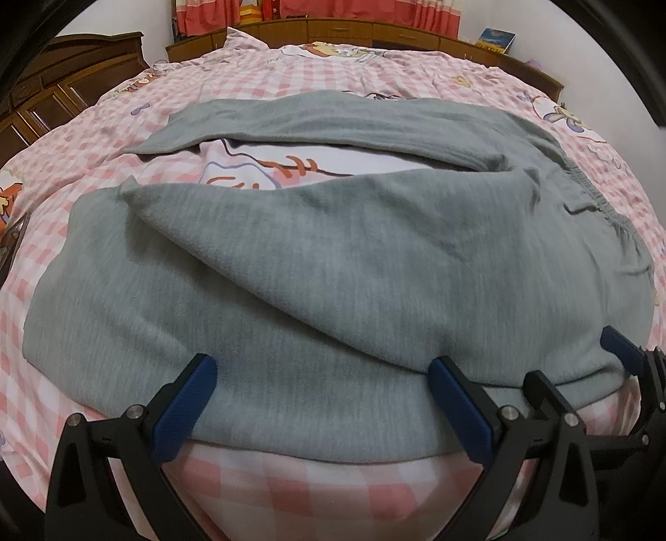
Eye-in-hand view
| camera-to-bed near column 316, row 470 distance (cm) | 8 |
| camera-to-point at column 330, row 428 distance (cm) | 9 |
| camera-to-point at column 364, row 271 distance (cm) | 10 |
